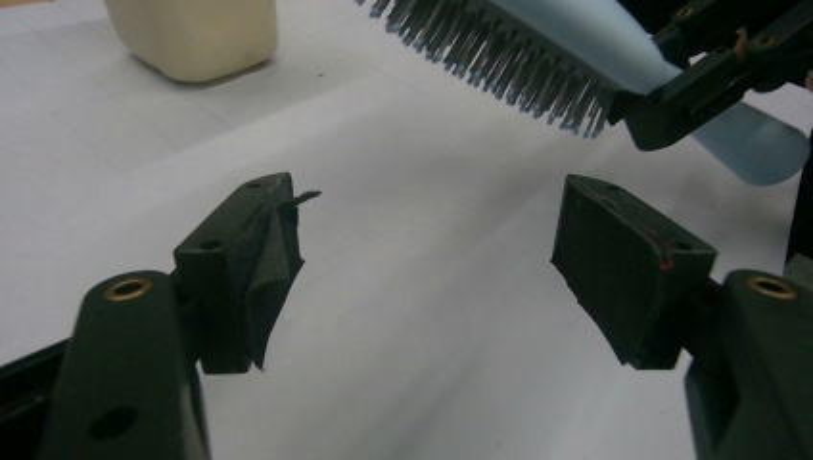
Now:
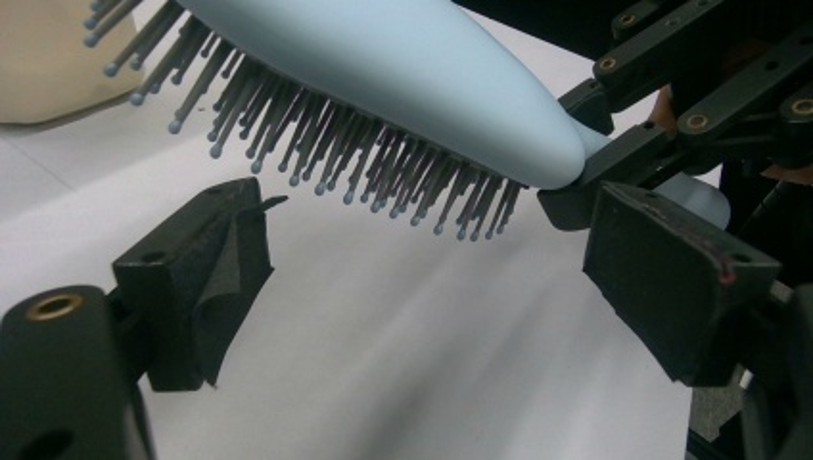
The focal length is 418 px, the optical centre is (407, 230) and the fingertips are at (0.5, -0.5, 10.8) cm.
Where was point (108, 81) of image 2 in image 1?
[255, 49]
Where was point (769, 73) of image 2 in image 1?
out of view
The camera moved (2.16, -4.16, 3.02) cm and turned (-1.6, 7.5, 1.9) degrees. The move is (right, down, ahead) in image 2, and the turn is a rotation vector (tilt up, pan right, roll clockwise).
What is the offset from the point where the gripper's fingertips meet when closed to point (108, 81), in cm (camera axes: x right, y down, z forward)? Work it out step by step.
Match in image 1: (255, 49)
Lens distortion: small
Corrected for the turn = (255, 49) rotated by (1.6, -7.5, -1.9) degrees = (180, 30)
Shift in x = 180 - 108 = 72 px
Pixels from centre = 180 - 407 = -227 px
Depth = (focal length × move right - pixels from centre × move ahead) / shift = (418 × 2.16 - (-227) × 3.02) / 72 = (902.88 - (-685.54)) / 72 = 1588.42 / 72 = 22.1 cm
Right of the camera ≈ -16.0 cm
Down from the camera ≈ -8.0 cm
Offset = (right, down, depth) - fingertips = (-16.0, -8.0, 22.1) - (0.5, -0.5, 10.8) = (-16.5, -7.5, 11.3) cm
Between the fingers? no
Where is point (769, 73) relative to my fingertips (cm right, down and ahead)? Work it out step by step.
Match in image 1: out of view, so can't triangulate
Estimated depth ≈ 11.2 cm
Right of the camera = (x - centre x) × depth / focal length = (769 - 407) × 11.2 / 418 = 9.7 cm
Down from the camera = (y - centre y) × depth / focal length = (73 - 230) × 11.2 / 418 = -4.2 cm
Offset = (right, down, depth) - fingertips = (9.7, -4.2, 11.2) - (0.5, -0.5, 10.8) = (9.2, -3.7, 0.4) cm
Between the fingers? no
